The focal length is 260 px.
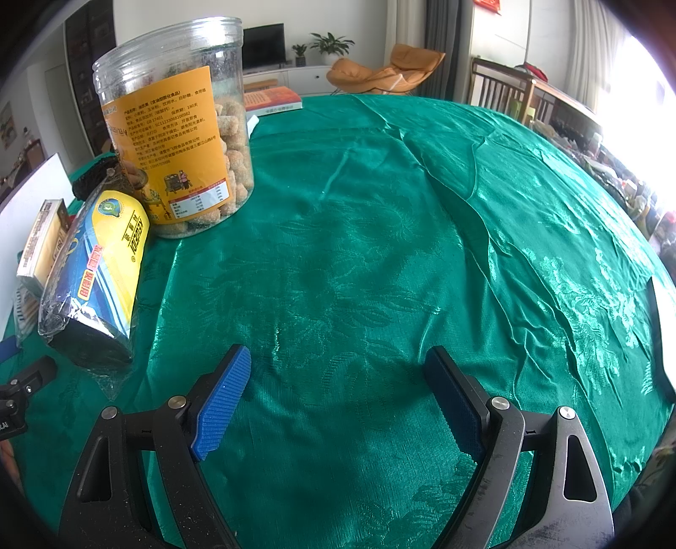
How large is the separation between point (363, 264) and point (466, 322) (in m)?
0.068

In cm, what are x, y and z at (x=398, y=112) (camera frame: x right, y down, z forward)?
(11.0, -28.6, 36.9)

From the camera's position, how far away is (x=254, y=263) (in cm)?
15.8

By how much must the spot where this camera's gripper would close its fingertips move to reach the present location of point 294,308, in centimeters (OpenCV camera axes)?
(-2.2, -2.1, 0.8)

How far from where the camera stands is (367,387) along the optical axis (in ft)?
0.359

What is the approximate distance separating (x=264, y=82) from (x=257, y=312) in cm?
266.5

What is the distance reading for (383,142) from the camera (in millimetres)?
272

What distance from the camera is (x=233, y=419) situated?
10.0cm

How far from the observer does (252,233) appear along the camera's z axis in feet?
0.576

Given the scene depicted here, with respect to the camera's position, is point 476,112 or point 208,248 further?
point 476,112

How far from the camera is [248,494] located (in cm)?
7.8

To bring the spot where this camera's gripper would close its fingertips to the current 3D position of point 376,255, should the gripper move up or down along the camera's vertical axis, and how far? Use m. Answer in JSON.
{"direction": "up", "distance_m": 0.052}

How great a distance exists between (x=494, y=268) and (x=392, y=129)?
0.824 ft

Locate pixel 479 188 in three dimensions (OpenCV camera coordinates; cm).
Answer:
(14.2, -9.0, 21.5)

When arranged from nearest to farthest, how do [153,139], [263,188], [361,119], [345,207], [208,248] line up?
[153,139]
[208,248]
[345,207]
[263,188]
[361,119]

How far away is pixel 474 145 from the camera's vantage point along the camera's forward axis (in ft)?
0.949

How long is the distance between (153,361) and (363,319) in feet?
0.392

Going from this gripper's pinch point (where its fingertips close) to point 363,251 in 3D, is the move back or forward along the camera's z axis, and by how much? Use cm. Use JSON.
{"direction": "forward", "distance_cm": 3.2}

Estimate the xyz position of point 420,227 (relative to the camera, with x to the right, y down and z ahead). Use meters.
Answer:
(0.061, -0.037, 0.176)

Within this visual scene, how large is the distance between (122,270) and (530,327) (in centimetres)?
23.7

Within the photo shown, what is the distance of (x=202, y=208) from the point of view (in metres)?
0.164

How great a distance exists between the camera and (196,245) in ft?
0.562

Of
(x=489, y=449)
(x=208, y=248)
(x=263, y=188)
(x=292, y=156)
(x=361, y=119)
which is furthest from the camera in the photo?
(x=361, y=119)

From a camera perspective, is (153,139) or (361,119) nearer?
(153,139)

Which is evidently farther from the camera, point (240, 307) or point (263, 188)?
point (263, 188)

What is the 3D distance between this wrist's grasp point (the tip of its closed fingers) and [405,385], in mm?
39

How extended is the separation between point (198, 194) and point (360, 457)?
7.05 inches
